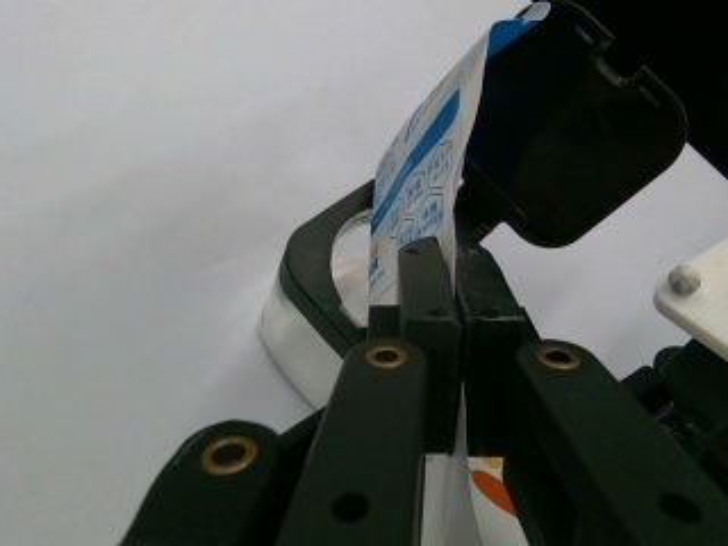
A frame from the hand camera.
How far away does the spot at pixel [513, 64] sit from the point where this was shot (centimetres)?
17.5 cm
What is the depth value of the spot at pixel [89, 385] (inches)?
8.3 in
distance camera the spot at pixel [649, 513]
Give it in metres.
0.047 m
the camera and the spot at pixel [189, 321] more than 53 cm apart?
nope
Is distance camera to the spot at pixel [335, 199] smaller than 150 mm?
nope
